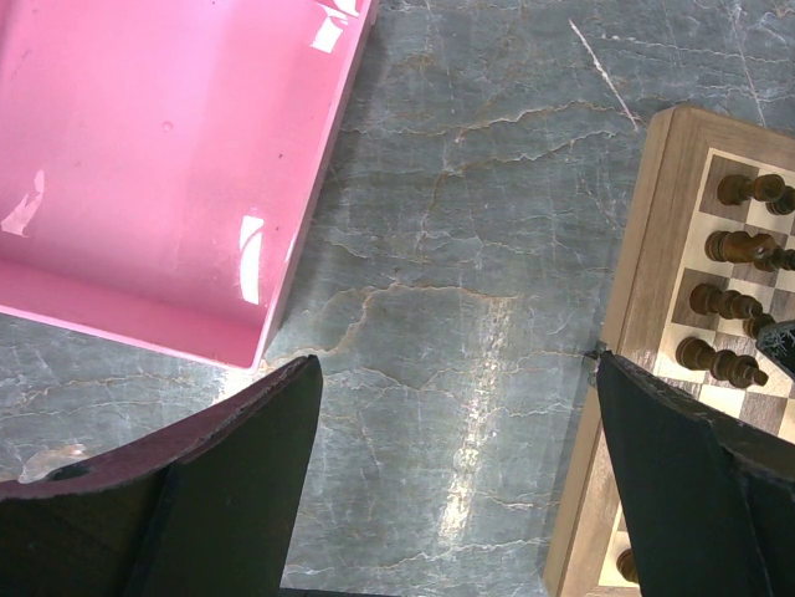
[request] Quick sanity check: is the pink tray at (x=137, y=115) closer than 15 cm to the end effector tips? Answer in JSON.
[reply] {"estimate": false}
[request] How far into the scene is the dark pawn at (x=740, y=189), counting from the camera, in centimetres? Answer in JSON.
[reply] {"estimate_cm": 28.3}
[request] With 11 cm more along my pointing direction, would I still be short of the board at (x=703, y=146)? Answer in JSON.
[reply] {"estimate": true}
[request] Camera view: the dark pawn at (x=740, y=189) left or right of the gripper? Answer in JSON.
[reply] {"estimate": "right"}
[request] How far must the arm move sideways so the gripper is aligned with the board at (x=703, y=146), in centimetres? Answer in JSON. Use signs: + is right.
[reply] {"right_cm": 12.7}
